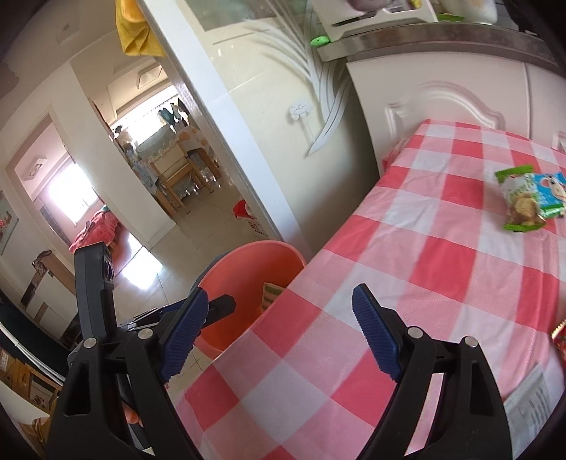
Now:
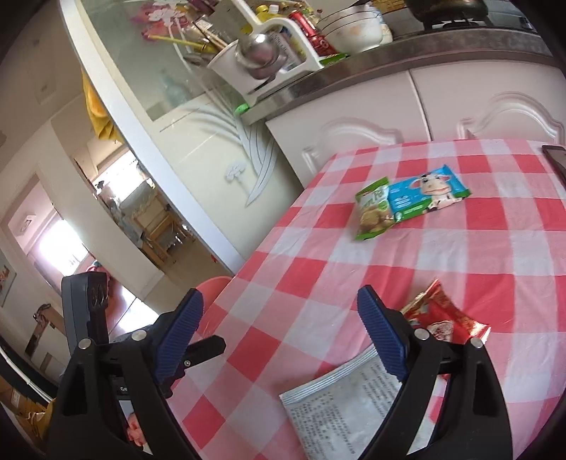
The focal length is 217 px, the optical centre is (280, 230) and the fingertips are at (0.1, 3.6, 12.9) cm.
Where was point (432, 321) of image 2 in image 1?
out of view
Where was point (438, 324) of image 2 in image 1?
out of view
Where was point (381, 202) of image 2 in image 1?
[534, 192]
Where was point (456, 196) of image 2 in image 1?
out of view
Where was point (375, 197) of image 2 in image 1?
[527, 184]
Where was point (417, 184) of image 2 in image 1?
[546, 183]
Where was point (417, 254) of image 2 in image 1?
[558, 263]
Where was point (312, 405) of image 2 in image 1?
out of view
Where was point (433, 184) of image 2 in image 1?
[559, 188]
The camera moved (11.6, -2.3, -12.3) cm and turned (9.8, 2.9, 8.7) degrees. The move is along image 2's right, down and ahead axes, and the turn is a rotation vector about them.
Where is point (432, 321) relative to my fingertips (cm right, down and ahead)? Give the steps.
Match in image 1: out of view, so can't triangulate
Depth by eye ≈ 12.7 cm
Right of the camera ≈ 11.8 cm
Down from the camera ≈ 7.0 cm
From the fingertips = (right, down, depth) - fingertips = (11.8, 7.0, 12.7) - (0.1, 3.6, 12.9) = (11.7, 3.4, -0.2) cm
Is that point where the fingertips would close? no
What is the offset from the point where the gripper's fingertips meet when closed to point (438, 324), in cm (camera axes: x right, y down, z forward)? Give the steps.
Match in image 1: out of view, so can't triangulate
Depth by eye ≈ 12.1 cm
Right of the camera ≈ 12.0 cm
Down from the camera ≈ 7.1 cm
From the fingertips = (right, down, depth) - fingertips = (12.0, 7.1, 12.1) - (0.1, 3.6, 12.9) = (11.9, 3.5, -0.8) cm
Is that point where the fingertips would close? no
